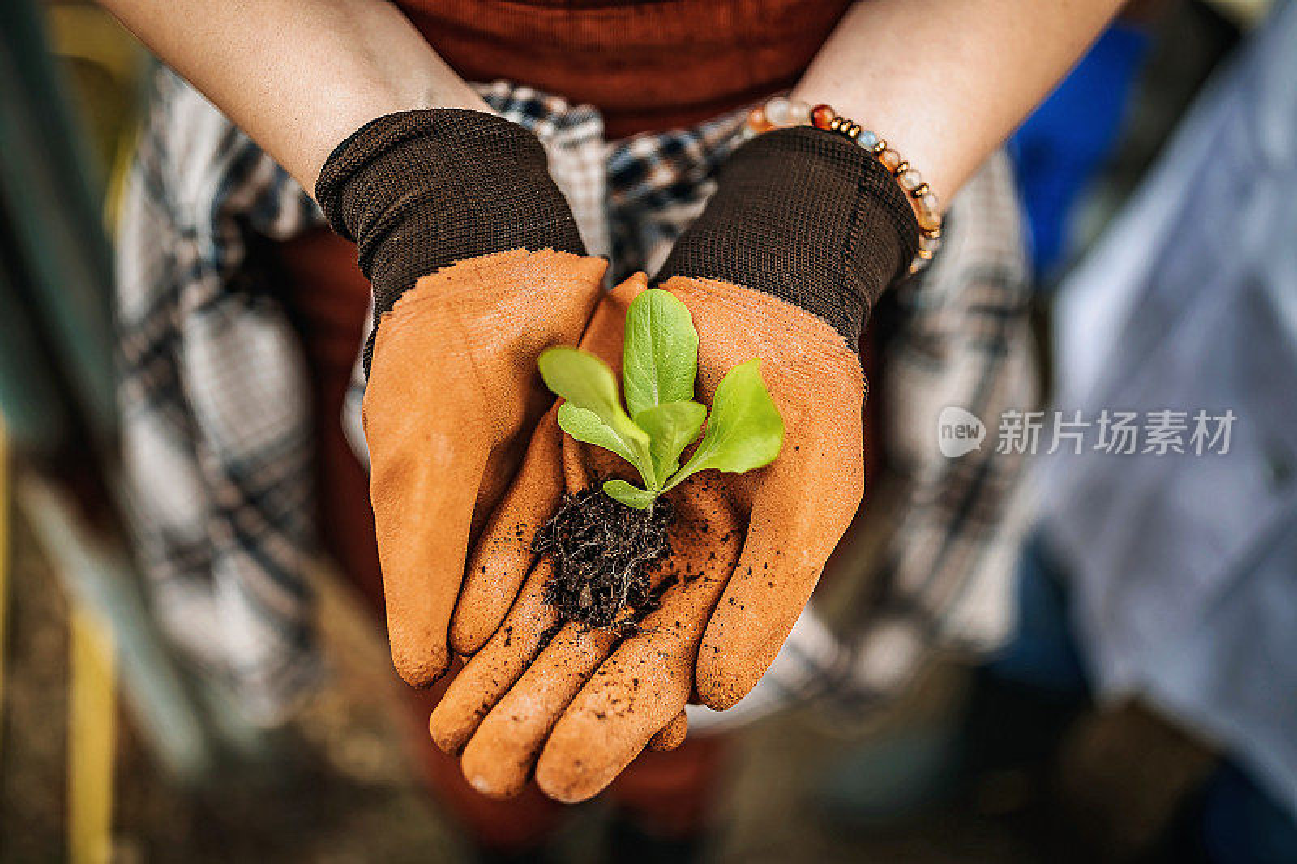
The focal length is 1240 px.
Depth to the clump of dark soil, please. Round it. Approx. 15 inches.
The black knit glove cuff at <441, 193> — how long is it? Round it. Approx. 3 inches.
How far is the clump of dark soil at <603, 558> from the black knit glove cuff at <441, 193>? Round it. Approx. 5 inches.
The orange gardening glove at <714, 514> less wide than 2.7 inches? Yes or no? No.
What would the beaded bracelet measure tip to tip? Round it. Approx. 3 inches.
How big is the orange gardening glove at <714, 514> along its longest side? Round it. Approx. 9 inches.
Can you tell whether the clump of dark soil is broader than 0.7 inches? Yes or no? Yes.
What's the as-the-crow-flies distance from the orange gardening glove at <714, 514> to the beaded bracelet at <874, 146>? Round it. Approx. 5 inches.
